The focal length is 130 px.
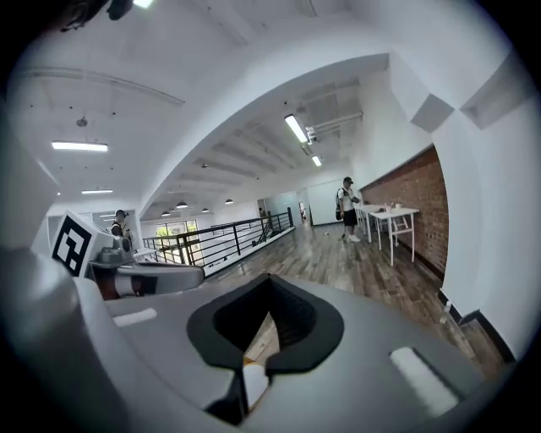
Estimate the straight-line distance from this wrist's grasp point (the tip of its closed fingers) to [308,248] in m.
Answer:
3.418

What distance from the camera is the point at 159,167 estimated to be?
2.299 meters

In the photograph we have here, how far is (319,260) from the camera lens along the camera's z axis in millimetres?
2379

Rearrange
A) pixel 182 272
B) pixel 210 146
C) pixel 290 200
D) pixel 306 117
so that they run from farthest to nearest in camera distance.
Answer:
pixel 290 200, pixel 306 117, pixel 210 146, pixel 182 272

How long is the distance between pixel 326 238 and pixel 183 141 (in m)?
4.277

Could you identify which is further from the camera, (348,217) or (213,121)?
(348,217)

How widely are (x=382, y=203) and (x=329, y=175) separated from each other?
2.755 metres

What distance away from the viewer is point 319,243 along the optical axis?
3440 mm

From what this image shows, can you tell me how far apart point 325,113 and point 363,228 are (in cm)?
324.7

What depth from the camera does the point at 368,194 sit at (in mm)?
3884

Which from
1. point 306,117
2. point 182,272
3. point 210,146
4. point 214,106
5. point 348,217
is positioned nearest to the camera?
point 182,272

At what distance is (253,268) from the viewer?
258.6 centimetres

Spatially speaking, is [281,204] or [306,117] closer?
[306,117]

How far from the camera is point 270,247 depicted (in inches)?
159.94

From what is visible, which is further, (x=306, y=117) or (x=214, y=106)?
(x=306, y=117)

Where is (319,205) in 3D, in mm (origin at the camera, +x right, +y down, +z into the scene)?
(2096, -265, 5263)

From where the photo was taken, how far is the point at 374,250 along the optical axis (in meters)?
2.005

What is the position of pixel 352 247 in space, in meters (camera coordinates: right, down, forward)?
(1.816, 0.791, 2.531)

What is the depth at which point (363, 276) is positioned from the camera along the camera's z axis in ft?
4.634

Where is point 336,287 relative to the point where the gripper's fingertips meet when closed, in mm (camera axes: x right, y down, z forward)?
(848, 919, 1305)

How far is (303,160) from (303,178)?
2.567ft

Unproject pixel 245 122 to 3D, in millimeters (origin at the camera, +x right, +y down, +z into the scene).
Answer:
(-283, -1003, 1241)

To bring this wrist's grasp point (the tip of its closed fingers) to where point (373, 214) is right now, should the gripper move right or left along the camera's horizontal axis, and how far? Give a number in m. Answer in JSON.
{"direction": "right", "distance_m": 1.802}

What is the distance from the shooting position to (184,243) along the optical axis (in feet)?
7.127

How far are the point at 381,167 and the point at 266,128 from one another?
9.224 ft

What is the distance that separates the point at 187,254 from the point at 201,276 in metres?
2.691

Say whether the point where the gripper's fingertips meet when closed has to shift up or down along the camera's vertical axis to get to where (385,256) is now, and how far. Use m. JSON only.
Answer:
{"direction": "down", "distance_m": 0.698}
